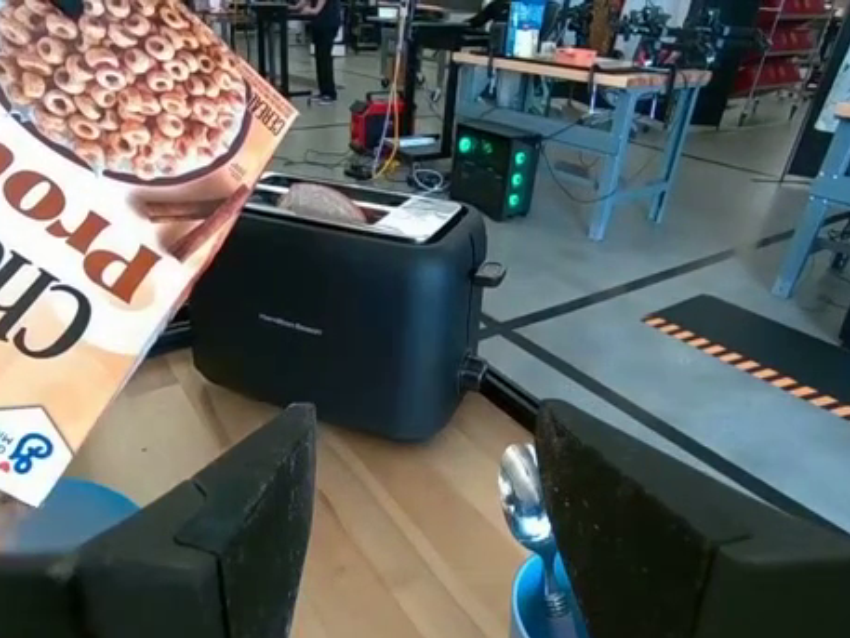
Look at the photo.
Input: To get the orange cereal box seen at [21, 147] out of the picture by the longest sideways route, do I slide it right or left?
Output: right
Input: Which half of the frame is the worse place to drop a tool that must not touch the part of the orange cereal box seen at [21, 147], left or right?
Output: left
